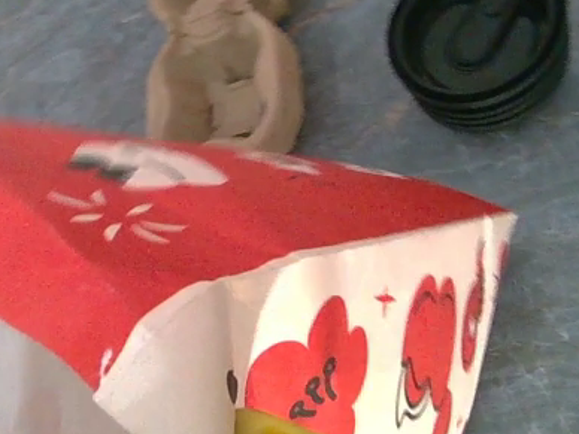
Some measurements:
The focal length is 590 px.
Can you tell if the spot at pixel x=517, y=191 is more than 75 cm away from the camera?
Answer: nope
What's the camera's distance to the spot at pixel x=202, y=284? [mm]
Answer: Its depth is about 89 mm.
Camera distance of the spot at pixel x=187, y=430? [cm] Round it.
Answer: It's 7 cm away.
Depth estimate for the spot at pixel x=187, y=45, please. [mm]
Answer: 410 mm from the camera.
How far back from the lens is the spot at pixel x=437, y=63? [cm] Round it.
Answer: It's 34 cm away.
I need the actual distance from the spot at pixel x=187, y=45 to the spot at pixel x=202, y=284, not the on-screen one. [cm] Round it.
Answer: Estimated: 35 cm.
